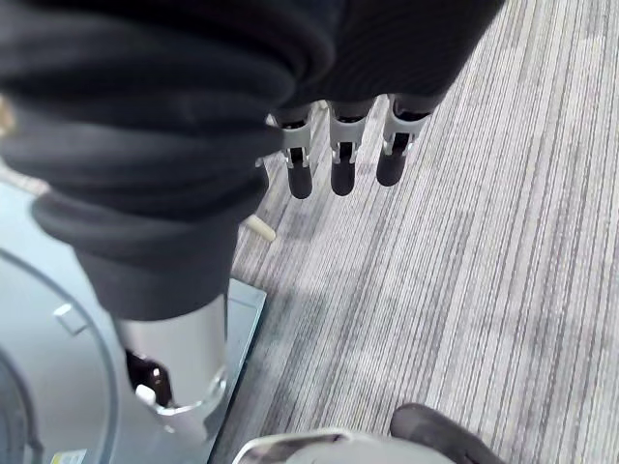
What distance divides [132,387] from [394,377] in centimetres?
38.7

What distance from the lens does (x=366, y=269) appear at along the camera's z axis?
469 mm

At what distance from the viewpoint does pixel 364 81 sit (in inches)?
3.07

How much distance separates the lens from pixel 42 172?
50 mm

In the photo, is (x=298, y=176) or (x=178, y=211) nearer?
(x=178, y=211)

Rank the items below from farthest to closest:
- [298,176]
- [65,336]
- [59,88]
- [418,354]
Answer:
[418,354], [65,336], [298,176], [59,88]

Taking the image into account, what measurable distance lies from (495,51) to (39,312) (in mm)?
720

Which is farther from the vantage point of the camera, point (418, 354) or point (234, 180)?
point (418, 354)

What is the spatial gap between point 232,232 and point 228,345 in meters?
0.423

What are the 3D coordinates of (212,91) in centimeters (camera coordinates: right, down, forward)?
(-1.3, -2.5, 4.9)

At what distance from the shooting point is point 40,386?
0.270 metres

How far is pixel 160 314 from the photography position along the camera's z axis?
66 millimetres

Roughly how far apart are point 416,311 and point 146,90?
16.90 inches

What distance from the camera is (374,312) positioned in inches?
17.24

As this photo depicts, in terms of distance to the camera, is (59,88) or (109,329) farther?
(109,329)

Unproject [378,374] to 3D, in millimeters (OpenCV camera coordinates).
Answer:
(111, 170, 407)

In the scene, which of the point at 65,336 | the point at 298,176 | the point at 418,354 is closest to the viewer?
the point at 298,176

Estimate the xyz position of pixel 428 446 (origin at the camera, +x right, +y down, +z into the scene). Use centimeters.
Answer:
(13.6, 20.2, 31.0)

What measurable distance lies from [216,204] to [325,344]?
1.397ft

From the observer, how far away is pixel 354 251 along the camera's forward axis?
488 millimetres

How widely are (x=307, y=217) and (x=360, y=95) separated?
0.477 m

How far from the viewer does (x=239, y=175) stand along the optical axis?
2.42 inches

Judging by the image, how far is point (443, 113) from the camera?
20.17 inches
